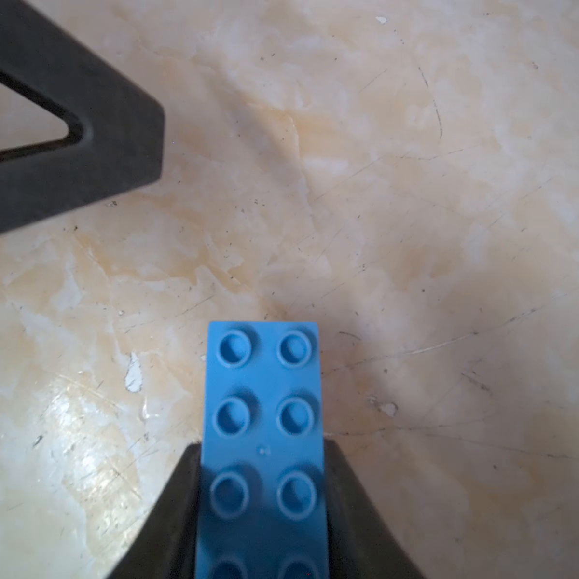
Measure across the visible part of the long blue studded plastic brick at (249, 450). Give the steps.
True size ≈ 3.0 cm
Endpoints: (201, 450), (323, 450)
Apparent size = 323 - 201 = 122 px
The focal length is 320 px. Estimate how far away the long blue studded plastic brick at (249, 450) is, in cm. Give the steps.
Depth = focal length · true size / apparent size = 320 · 3.0 / 122 = 7.9 cm
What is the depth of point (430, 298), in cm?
16.4
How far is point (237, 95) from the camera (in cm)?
19.3
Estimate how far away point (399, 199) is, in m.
0.178
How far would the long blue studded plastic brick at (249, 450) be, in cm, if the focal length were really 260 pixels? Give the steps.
Depth = focal length · true size / apparent size = 260 · 3.0 / 122 = 6.4 cm
